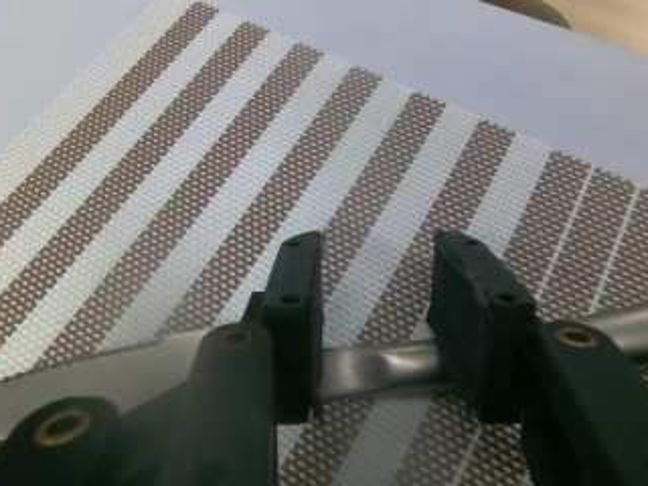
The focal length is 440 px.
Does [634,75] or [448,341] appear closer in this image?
[448,341]

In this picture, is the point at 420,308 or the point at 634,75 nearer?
the point at 420,308

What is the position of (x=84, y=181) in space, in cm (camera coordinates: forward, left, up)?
(13.6, 7.3, 1.9)

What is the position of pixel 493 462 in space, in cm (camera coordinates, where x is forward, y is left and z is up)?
(9.5, -3.7, -4.8)

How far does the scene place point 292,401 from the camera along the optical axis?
0.075 m

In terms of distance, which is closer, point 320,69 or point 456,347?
point 456,347

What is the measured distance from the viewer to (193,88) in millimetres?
147

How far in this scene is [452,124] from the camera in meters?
0.132

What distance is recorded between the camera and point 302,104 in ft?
0.460

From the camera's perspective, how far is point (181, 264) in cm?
12.2

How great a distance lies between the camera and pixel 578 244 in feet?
0.372

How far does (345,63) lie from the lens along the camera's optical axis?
0.145 m

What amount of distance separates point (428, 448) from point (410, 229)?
0.054 meters

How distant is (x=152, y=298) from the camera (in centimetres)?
11.8

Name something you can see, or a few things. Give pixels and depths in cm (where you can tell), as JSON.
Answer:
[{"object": "table knife", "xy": [51, 389]}, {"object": "striped placemat", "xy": [215, 152], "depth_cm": 13.6}]

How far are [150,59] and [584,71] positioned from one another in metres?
0.144

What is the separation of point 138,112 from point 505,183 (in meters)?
0.117

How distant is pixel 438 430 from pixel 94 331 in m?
0.090
